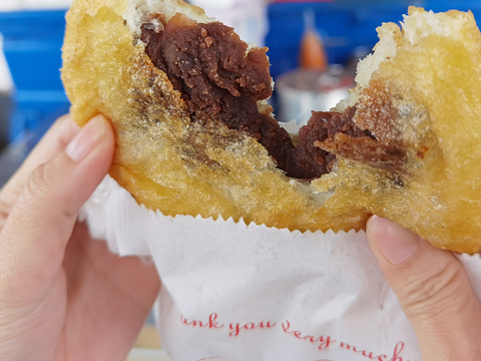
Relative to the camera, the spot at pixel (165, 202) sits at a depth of 0.18 meters.
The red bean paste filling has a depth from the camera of 0.17 meters.
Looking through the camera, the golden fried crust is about 0.17 meters away.
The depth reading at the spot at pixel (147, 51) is 0.16 meters.
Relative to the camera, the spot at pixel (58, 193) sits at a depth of 0.18 meters.
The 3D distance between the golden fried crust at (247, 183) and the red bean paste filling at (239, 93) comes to 0.02 meters.
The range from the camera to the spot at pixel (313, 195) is 0.17 meters.
